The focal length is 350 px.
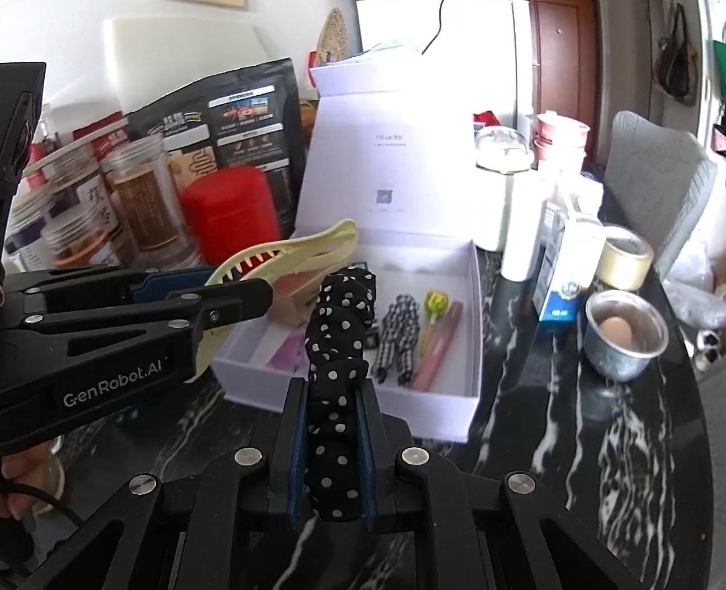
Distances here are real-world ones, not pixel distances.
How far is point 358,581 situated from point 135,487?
0.200m

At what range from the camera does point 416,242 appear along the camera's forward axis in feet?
1.344

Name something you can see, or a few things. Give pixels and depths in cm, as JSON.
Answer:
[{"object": "black marble table", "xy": [594, 448], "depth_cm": 23.2}, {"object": "tape roll", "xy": [624, 258], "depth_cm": 36.5}, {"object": "clip", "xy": [293, 258], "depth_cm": 16.9}, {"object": "pink tube", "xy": [438, 346], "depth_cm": 32.4}, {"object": "black polka-dot scrunchie", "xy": [341, 322], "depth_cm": 12.4}]

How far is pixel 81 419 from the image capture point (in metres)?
0.064

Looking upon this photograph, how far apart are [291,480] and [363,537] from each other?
18.8 centimetres

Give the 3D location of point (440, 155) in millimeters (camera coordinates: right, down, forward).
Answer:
(100, -176, 411)

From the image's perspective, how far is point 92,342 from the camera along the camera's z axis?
76 millimetres

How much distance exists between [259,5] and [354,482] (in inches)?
33.79

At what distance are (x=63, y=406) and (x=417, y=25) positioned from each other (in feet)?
3.577

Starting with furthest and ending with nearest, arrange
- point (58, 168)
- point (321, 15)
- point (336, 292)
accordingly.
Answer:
point (321, 15) → point (58, 168) → point (336, 292)

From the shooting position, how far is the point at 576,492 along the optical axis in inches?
8.13

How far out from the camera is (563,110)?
2891 millimetres

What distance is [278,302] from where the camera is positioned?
0.348 metres

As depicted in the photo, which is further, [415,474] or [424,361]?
[424,361]

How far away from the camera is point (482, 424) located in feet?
0.885

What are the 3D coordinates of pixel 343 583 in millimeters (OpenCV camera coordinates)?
(-8, 195, 177)

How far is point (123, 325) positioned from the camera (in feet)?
0.290

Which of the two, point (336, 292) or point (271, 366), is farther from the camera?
point (271, 366)
